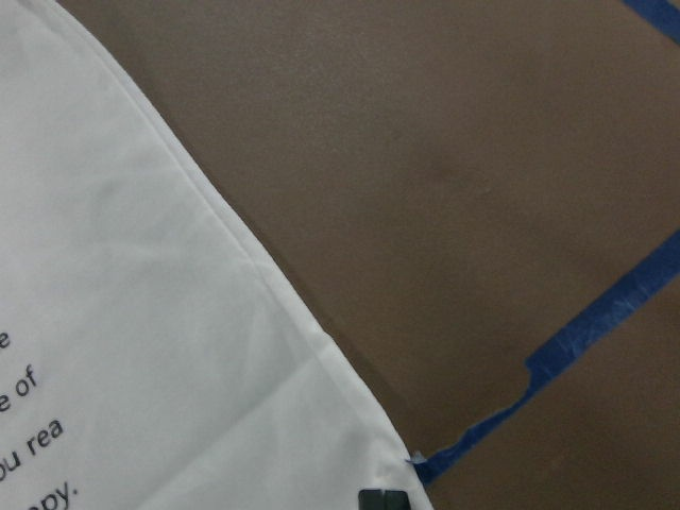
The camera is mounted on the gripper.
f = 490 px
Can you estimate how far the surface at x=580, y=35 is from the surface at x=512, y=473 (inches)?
My estimate is 6.1 inches.
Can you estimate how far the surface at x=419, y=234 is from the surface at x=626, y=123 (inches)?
My estimate is 3.2 inches.
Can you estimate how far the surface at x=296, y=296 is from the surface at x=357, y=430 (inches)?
My estimate is 2.0 inches.
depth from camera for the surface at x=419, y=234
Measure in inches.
Around 7.0 inches.
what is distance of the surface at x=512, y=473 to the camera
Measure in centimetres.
The depth is 15.5 centimetres.
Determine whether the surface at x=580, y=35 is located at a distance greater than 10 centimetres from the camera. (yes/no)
Yes
